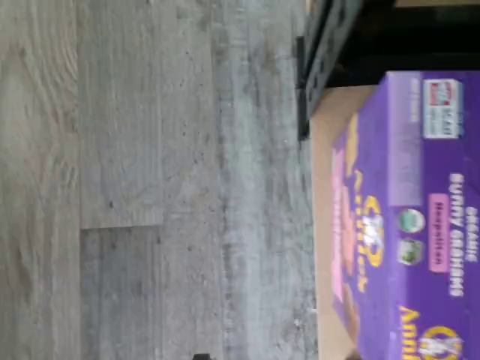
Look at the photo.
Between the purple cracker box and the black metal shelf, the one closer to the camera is the purple cracker box.
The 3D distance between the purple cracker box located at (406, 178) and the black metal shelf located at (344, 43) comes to 8 cm.
